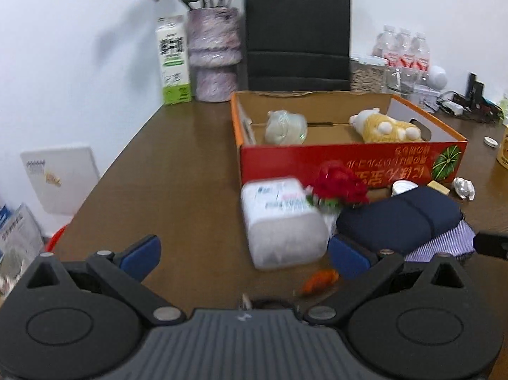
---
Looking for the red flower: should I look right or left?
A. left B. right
B
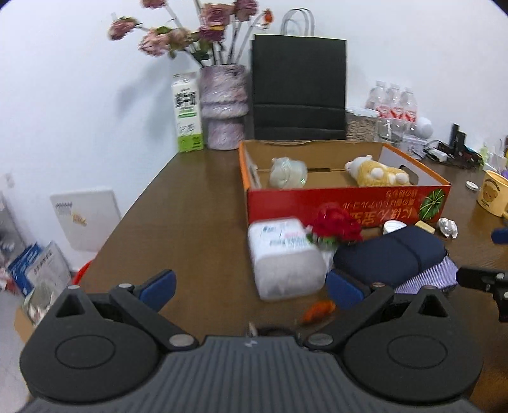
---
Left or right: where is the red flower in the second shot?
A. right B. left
A
